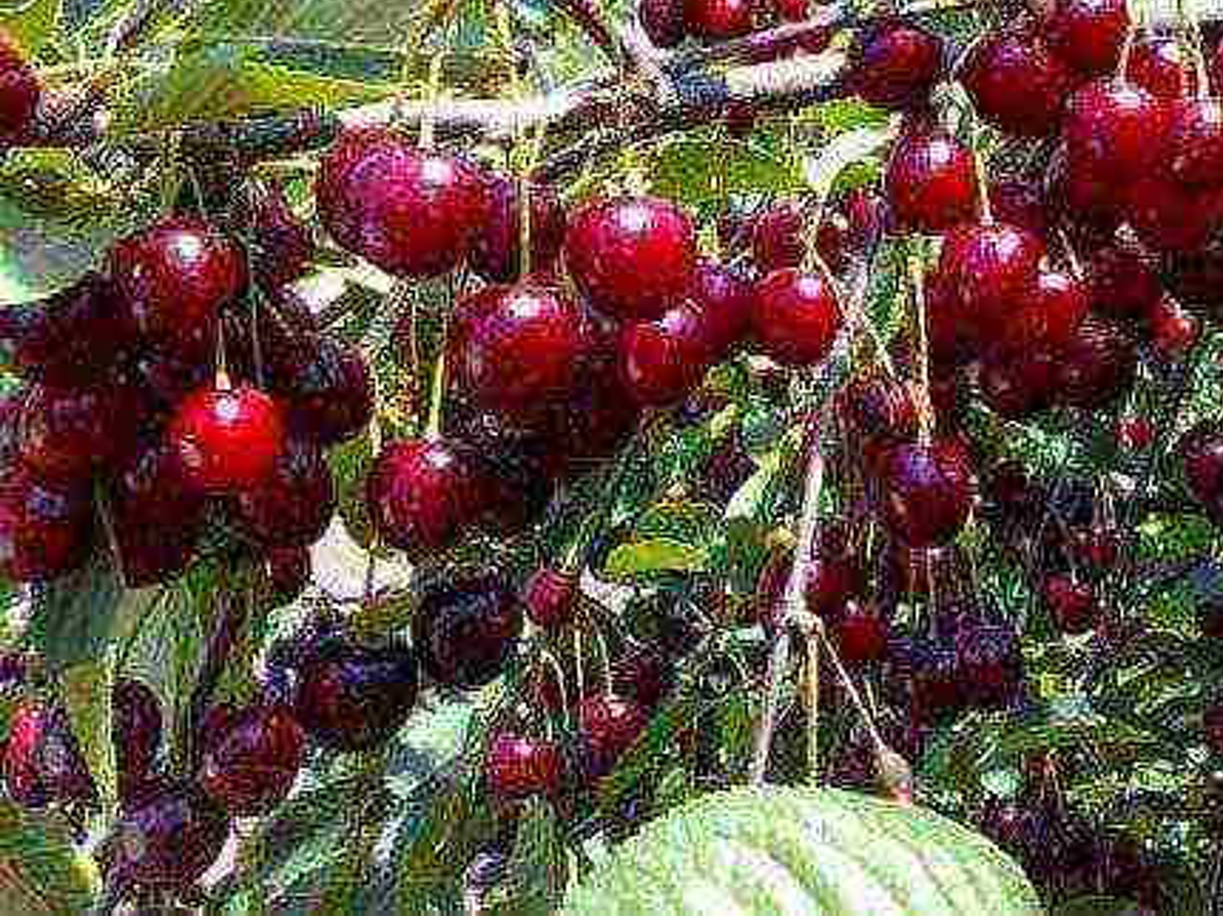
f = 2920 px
What's the minimum gripper opening that fits around the dark red cherry at (632, 254) in millimeters?
19
gripper aperture needed for the cherry at (519, 348) in millimeters?
20
Estimate depth: the dark red cherry at (632, 254). Measure in millimeters.
423
How far away from the viewer does the cherry at (519, 348) sit in millimeters?
418
